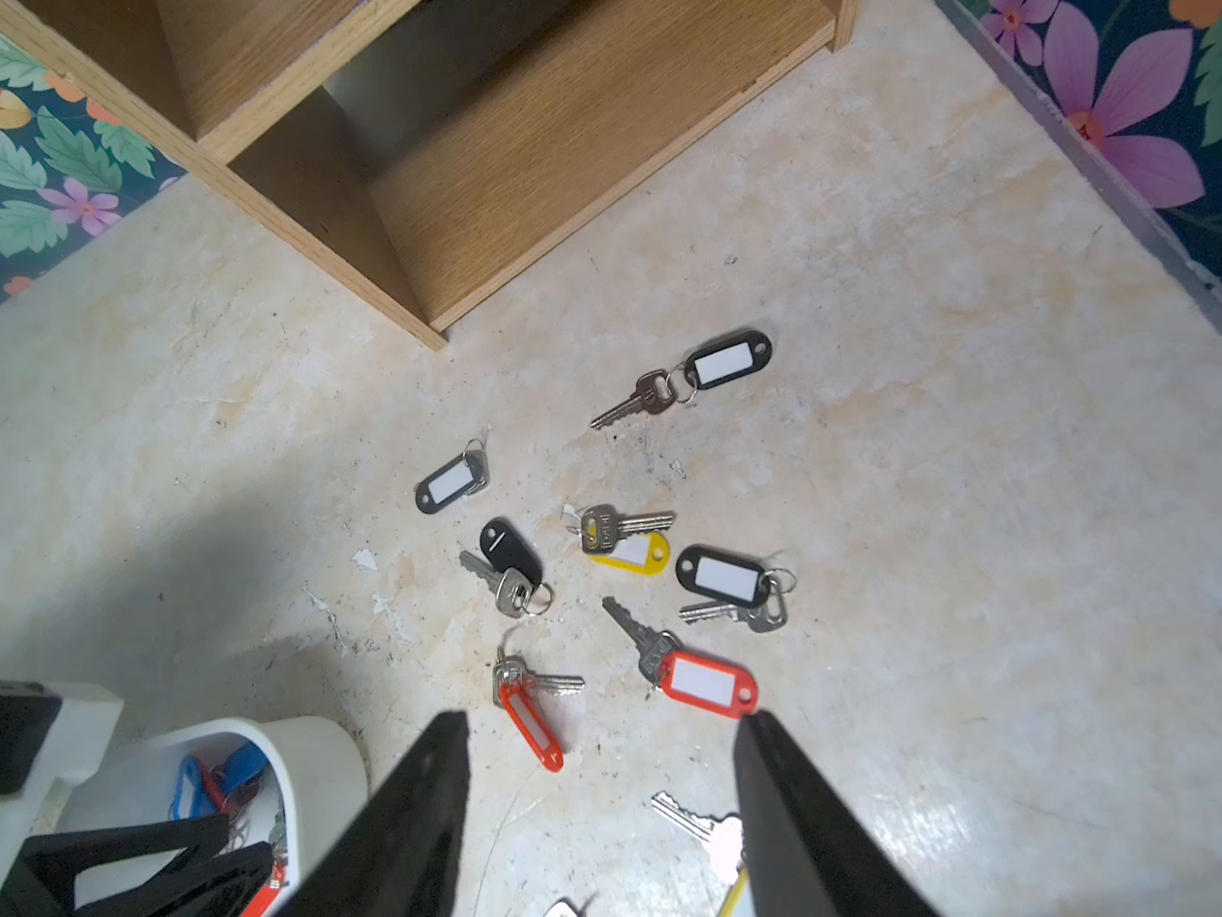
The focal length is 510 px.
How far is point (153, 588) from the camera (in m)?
0.385
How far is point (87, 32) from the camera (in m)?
0.168
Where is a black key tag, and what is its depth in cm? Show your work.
Position in the image: (719, 575)
Opposite edges: (677, 563), (769, 588)
Size in the image = sqrt((769 - 677)^2 + (588 - 563)^2) = 95 px
Real size ≈ 4.7 cm
Distance from the camera = focal length * real size / size in the image = 510 * 4.7 / 95 = 25.2 cm
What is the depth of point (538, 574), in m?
0.295
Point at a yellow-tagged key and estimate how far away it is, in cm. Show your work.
Position in the image: (642, 555)
Opposite edges: (594, 560), (670, 552)
Size in the image = sqrt((670 - 594)^2 + (560 - 552)^2) = 76 px
Real size ≈ 4.2 cm
Distance from the camera = focal length * real size / size in the image = 510 * 4.2 / 76 = 28.2 cm
